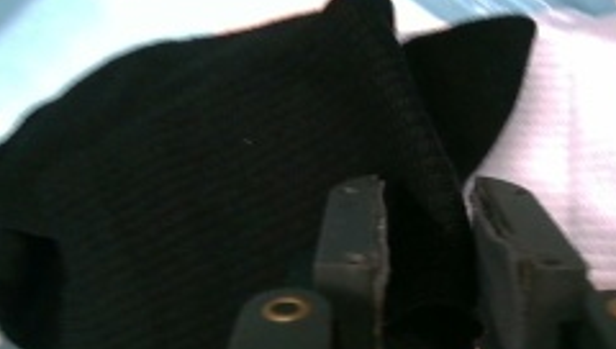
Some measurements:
[request] Which of these two is further from the camera: pixel (506, 147), pixel (376, 124)?
a: pixel (376, 124)
b: pixel (506, 147)
[reply] b
[request] How much more depth does pixel (91, 162) have than pixel (476, 168)?
a: 4 cm
b: 7 cm
c: 15 cm
d: 2 cm
[reply] a
[request] Next: depth of pixel (583, 37) minus depth of pixel (535, 229).
a: 3 cm
b: 1 cm
c: 6 cm
[reply] c
